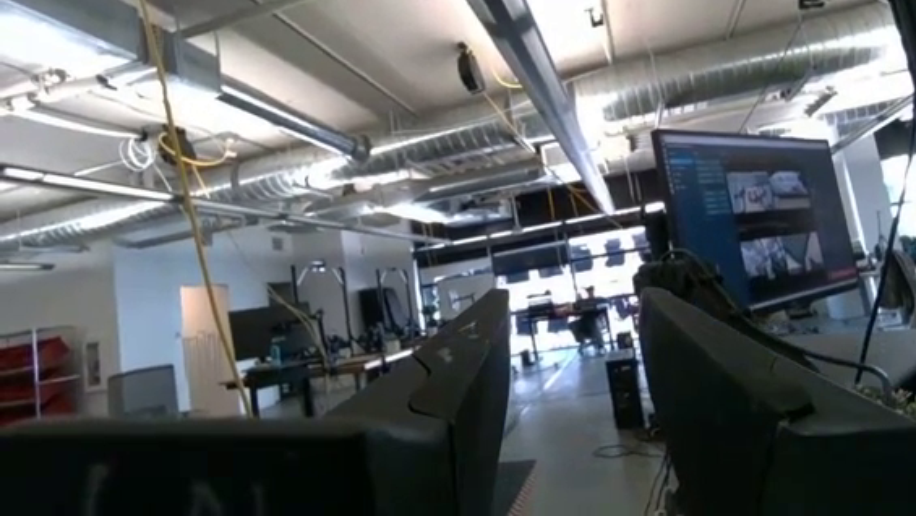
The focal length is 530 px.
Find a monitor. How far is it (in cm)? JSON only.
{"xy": [754, 206], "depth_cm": 114.7}
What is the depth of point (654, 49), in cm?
378.5
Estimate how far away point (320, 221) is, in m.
5.150
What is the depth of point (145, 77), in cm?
284.5
